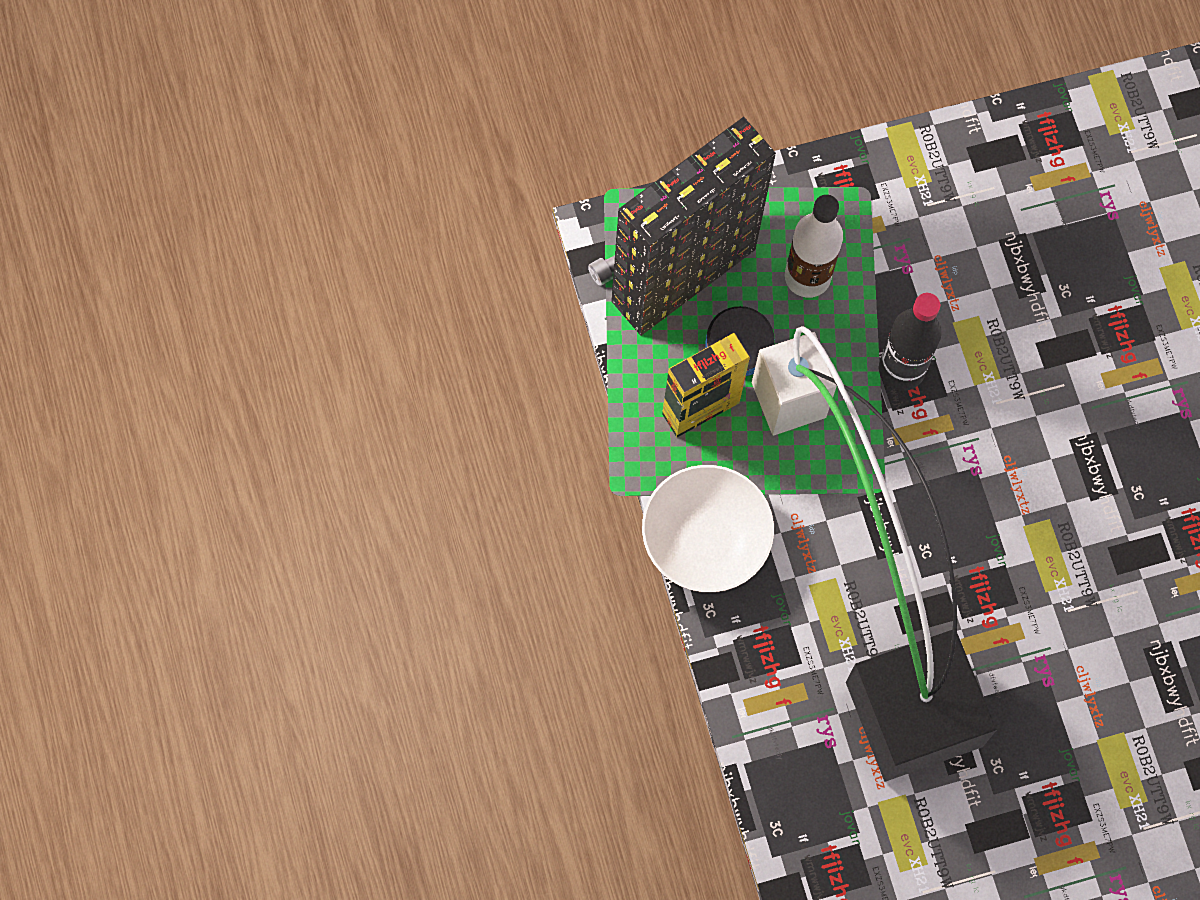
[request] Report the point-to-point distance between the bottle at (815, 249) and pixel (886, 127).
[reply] 30 cm
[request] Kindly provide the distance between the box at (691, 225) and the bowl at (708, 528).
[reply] 40 cm
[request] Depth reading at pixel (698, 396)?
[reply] 323 cm
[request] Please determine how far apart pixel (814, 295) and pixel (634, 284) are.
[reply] 27 cm
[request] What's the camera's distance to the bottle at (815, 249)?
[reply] 326 cm
